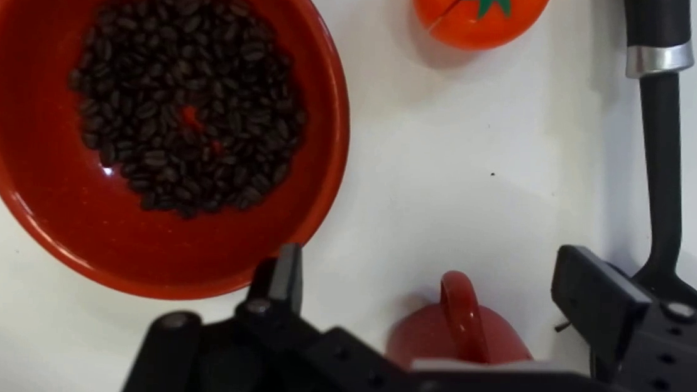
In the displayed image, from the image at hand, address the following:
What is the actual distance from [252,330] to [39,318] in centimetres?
25.2

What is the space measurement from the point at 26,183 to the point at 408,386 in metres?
0.216

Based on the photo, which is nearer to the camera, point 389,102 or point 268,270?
point 268,270

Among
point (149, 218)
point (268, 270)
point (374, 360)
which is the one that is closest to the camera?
point (374, 360)

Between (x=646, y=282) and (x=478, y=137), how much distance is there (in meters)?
0.110

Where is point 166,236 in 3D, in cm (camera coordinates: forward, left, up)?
(24.1, 9.6, -2.1)

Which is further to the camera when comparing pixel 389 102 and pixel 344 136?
pixel 389 102

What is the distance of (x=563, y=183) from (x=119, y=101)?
0.771 feet

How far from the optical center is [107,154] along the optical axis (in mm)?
241

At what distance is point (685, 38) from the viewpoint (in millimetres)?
200

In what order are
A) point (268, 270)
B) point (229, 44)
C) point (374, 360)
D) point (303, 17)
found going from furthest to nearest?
point (229, 44), point (303, 17), point (268, 270), point (374, 360)

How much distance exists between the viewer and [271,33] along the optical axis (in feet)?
0.716

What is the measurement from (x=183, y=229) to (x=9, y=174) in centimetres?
8.2

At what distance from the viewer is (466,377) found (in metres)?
0.094

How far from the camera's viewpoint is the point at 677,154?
215 millimetres

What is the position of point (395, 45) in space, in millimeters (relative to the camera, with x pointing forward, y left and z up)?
(234, -24, 76)

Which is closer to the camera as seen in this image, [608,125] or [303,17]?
[303,17]

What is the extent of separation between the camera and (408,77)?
238 millimetres

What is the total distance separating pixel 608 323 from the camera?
0.432ft

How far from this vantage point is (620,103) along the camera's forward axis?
23.6 centimetres

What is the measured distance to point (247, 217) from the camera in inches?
9.62

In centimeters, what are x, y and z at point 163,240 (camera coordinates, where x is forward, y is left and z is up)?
(23.9, 9.7, -2.3)

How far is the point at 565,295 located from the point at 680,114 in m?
0.145
